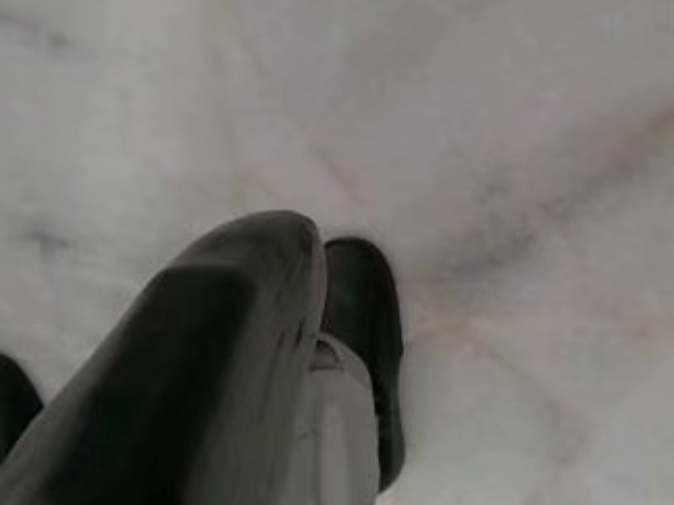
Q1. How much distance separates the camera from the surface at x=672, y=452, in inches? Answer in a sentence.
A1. The surface at x=672, y=452 appears at a camera distance of 24.6 in.

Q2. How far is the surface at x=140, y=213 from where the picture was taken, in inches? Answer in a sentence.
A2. The surface at x=140, y=213 has a depth from the camera of 26.7 in.

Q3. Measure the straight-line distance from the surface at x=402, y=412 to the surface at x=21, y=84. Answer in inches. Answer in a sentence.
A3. The vector from the surface at x=402, y=412 to the surface at x=21, y=84 has a length of 15.3 in.

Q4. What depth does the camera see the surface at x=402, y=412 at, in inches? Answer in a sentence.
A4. Relative to the camera, the surface at x=402, y=412 sits at a depth of 26.0 in.

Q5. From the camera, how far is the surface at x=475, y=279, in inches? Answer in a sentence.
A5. From where the picture was taken, the surface at x=475, y=279 is about 24.8 in away.

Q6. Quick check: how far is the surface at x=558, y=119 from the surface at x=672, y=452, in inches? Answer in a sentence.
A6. Measured point to point, the surface at x=558, y=119 and the surface at x=672, y=452 are 10.5 in apart.

